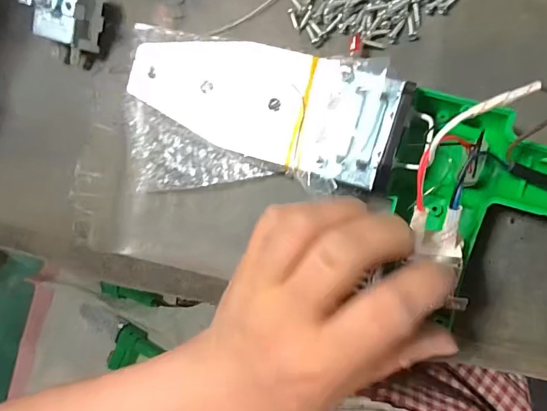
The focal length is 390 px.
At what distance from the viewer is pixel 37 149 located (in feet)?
0.894

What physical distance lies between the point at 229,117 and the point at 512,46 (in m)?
0.163

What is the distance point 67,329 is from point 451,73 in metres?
1.218

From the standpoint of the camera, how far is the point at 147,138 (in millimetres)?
236

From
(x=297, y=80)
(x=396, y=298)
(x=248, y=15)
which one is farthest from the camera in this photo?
(x=248, y=15)

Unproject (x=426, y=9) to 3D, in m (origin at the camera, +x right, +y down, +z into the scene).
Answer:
(0.087, -0.111, 0.210)

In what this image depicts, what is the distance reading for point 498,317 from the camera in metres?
0.207

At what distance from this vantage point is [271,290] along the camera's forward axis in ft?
0.500

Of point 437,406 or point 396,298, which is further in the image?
point 437,406

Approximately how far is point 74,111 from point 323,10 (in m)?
0.170

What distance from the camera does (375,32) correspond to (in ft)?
0.712

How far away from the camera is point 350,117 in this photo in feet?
0.641

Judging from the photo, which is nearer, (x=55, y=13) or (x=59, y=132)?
(x=55, y=13)

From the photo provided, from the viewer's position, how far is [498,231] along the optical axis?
0.205 metres

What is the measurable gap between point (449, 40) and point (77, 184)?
0.245 meters

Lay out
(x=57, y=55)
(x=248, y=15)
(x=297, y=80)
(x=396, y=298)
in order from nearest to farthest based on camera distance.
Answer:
1. (x=396, y=298)
2. (x=297, y=80)
3. (x=248, y=15)
4. (x=57, y=55)

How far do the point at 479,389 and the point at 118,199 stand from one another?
0.323m

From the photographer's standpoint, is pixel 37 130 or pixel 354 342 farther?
pixel 37 130

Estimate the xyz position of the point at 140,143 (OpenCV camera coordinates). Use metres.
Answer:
(-0.075, -0.036, 0.236)

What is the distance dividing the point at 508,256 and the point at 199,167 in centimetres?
18.3

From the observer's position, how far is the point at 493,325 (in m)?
0.208

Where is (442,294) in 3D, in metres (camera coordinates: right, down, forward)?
(0.063, 0.033, 0.139)

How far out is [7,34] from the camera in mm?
278
